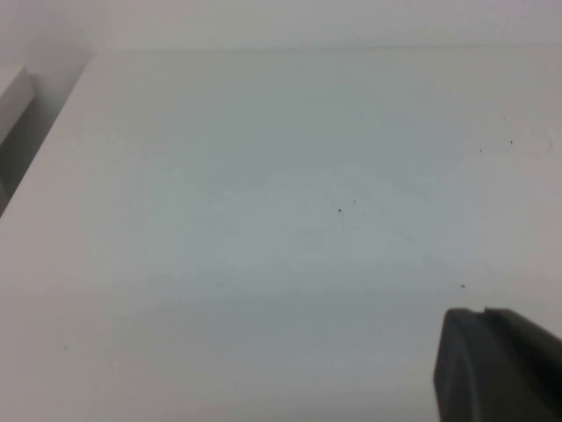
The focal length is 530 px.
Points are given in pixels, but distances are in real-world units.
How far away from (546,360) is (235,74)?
1.708ft

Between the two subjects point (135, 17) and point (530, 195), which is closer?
point (530, 195)

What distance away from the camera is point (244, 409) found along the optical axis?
271 mm

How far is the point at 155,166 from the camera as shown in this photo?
444mm

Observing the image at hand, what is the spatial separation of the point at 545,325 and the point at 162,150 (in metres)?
0.32

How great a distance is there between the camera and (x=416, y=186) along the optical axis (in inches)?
15.90

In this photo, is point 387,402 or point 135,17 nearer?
point 387,402

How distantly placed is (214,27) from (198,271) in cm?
35.1

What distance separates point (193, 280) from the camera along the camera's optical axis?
1.119ft

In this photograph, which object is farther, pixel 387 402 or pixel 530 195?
pixel 530 195

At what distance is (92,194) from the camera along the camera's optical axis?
41.8 centimetres

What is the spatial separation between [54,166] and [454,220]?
1.064ft

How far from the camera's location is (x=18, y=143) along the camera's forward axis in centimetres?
69.9

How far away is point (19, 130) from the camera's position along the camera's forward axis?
0.69m

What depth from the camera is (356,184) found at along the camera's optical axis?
1.348ft

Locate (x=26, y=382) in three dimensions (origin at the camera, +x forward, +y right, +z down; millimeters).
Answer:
(290, -138, 90)

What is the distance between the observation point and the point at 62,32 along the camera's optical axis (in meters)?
0.60

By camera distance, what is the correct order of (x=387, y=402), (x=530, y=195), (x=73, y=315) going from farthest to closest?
(x=530, y=195)
(x=73, y=315)
(x=387, y=402)

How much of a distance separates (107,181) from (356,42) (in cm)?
32.8

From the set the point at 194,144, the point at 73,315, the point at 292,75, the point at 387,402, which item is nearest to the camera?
the point at 387,402

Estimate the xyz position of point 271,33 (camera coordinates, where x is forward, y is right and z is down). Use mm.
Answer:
(600, -13, -204)

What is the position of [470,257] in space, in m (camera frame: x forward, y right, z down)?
(0.344, 0.120, 0.026)

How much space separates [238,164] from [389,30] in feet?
0.89
